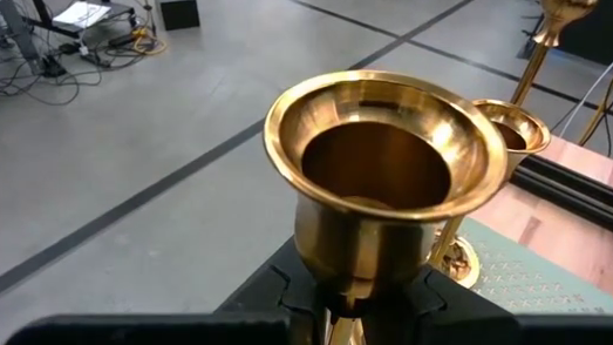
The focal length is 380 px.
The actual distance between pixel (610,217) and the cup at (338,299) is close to 0.61 meters.
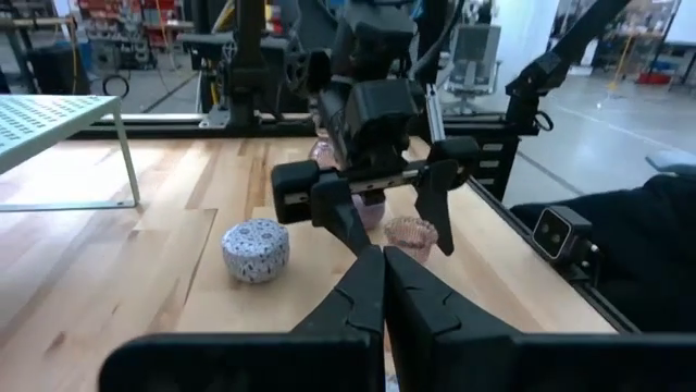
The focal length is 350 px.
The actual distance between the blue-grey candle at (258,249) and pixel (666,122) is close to 4.36 meters.
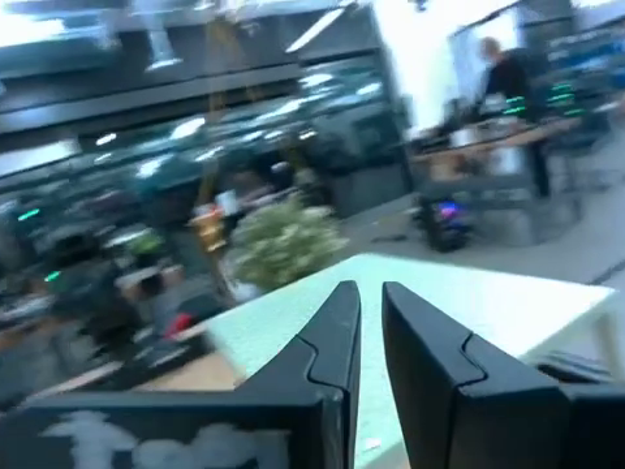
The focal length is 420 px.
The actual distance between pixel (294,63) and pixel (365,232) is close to 2.08 meters.
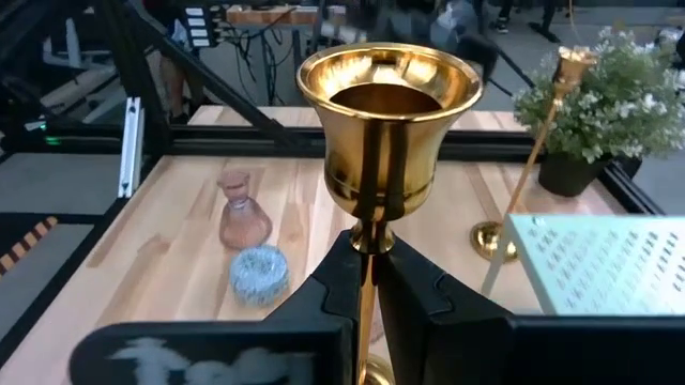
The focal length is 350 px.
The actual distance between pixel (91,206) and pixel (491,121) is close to 1.92 meters.
